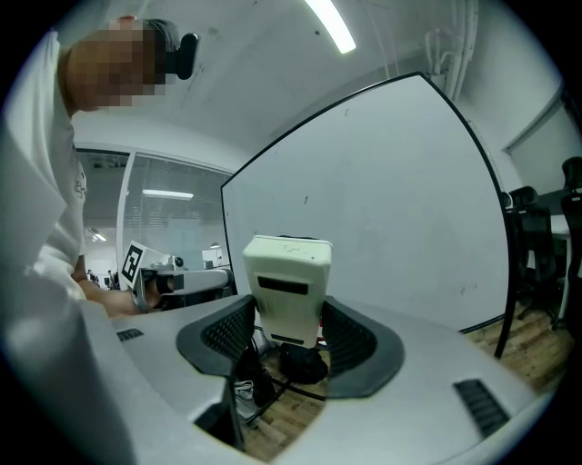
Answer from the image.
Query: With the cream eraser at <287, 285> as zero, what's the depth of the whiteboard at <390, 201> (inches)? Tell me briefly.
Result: About 10.3 inches further away.
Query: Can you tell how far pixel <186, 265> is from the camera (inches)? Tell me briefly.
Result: About 43.4 inches.
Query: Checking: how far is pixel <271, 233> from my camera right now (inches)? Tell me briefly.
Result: It's roughly 23.0 inches from the lens.
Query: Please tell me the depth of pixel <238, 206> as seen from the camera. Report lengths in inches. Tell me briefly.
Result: Its depth is about 28.2 inches.
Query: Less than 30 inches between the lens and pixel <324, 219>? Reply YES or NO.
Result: YES
